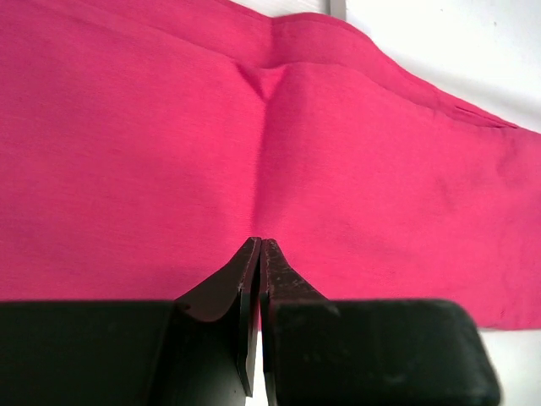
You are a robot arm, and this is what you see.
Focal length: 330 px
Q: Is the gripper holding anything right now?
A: Nothing visible between its jaws
Q: Depth reading at the point at column 380, row 169? Measure in inches. Answer in JSON.
A: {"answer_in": 11.0}
Q: dist the point at column 380, row 169 to pixel column 353, row 381? Measure in inches. Answer in JSON.
A: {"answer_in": 10.6}
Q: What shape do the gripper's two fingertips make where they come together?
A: A pointed, triangular tip
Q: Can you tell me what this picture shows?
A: A piece of bright pinkish-red fabric lies spread on a white surface, with the dark jaws of a gripper in front of it.
